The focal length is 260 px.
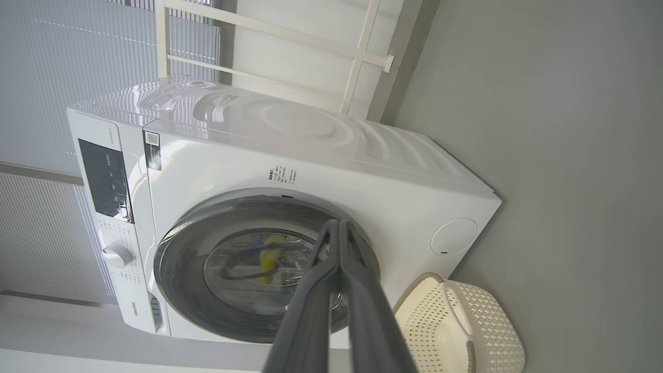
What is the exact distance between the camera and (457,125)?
0.74 meters

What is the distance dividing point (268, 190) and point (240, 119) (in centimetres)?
16.9

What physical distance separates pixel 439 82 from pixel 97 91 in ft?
4.50

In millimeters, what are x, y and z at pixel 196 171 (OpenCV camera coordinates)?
(-224, -20, 425)

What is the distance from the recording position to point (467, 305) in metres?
0.44

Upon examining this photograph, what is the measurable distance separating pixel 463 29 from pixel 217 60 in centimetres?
90.7

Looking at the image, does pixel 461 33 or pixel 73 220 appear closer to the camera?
pixel 461 33

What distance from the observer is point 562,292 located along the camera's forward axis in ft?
1.28

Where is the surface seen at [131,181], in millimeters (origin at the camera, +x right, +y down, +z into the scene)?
(-340, -4, 428)

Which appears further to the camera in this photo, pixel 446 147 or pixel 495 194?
pixel 446 147

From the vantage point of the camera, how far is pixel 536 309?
16.82 inches

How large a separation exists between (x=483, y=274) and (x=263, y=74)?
3.354ft

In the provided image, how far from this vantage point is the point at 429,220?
51.8 centimetres

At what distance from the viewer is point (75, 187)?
121.9cm

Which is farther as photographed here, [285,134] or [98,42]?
[98,42]

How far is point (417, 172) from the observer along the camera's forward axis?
0.52 m

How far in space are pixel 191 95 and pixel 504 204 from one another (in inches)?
28.13

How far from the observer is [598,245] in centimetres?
35.4

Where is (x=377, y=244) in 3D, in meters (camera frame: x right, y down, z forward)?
(0.100, 0.128, 0.542)

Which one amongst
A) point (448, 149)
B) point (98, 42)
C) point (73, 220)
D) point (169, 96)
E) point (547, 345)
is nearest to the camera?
point (547, 345)

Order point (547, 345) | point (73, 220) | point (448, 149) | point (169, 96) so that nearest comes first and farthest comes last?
point (547, 345) < point (169, 96) < point (448, 149) < point (73, 220)

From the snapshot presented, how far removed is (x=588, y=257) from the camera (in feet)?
1.19

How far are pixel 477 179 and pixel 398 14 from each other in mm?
849
